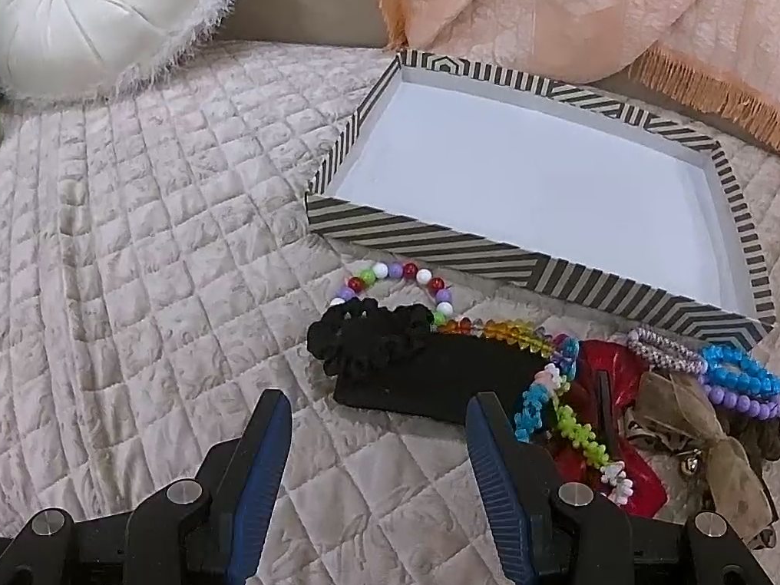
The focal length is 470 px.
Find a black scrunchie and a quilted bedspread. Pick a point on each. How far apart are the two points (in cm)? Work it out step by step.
Black scrunchie: pixel (358, 339), depth ≈ 23.5 cm
Quilted bedspread: pixel (85, 305), depth ≈ 27.3 cm
Gap in the image plane ≈ 18.5 cm
Depth gap = 27.3 - 23.5 = 3.8 cm
Total distance = √(gap in the image plane² + depth gap²) = √(18.5² + 3.8²) = 18.9 cm
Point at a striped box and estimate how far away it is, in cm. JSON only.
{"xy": [363, 225], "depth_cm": 29.0}
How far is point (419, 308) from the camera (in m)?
0.24
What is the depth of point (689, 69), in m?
0.39
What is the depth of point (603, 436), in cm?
20.7
